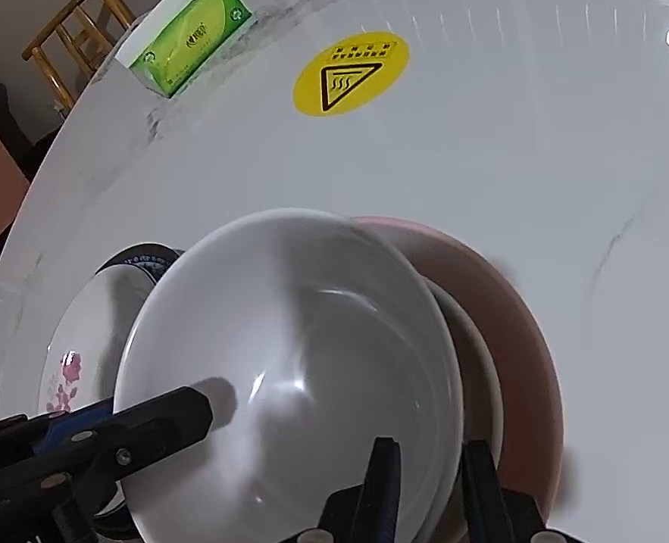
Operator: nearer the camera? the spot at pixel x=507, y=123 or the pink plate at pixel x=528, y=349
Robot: Comparing the spot at pixel x=507, y=123 with the pink plate at pixel x=528, y=349, the nearer to the camera is the pink plate at pixel x=528, y=349.
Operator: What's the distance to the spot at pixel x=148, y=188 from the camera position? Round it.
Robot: The spot at pixel x=148, y=188 is at a depth of 41cm.
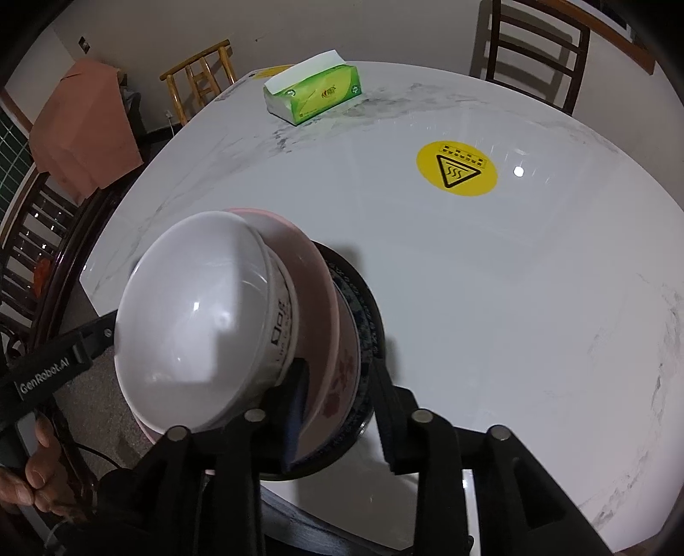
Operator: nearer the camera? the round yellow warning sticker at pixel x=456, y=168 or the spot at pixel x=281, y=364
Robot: Comparing the round yellow warning sticker at pixel x=456, y=168 with the spot at pixel x=281, y=364, the nearer to the camera is the spot at pixel x=281, y=364.
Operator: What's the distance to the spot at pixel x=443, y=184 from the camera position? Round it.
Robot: The spot at pixel x=443, y=184 is at a depth of 25cm.
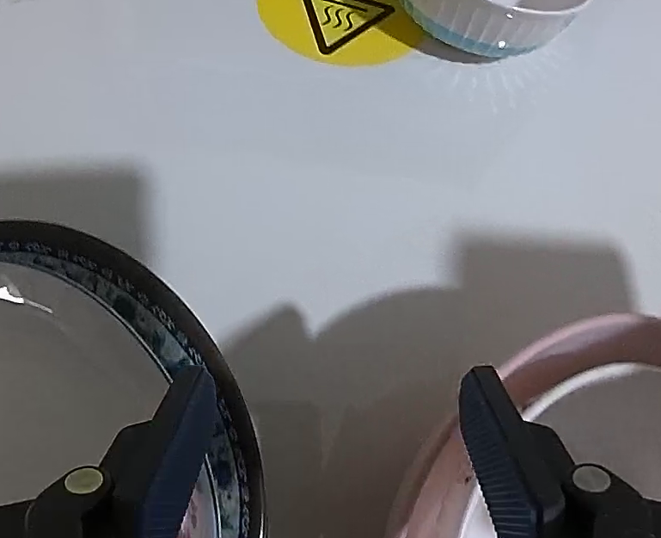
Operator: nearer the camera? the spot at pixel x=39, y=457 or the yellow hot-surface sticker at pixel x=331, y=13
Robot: Comparing the spot at pixel x=39, y=457 with the yellow hot-surface sticker at pixel x=331, y=13, the nearer to the camera is the spot at pixel x=39, y=457.
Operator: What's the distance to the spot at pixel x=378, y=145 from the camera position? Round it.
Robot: The spot at pixel x=378, y=145 is at a depth of 24cm.
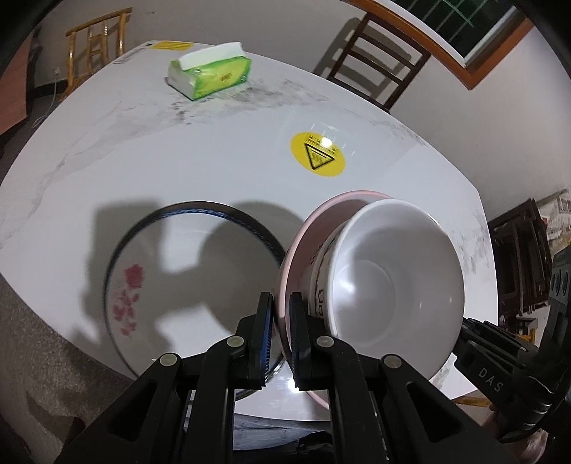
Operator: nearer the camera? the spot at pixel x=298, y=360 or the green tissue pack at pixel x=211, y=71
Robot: Comparing the spot at pixel x=298, y=360 with the green tissue pack at pixel x=211, y=71, the nearer to the camera is the spot at pixel x=298, y=360.
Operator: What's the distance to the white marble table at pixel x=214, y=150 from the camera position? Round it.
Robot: The white marble table at pixel x=214, y=150 is at a depth of 28cm.
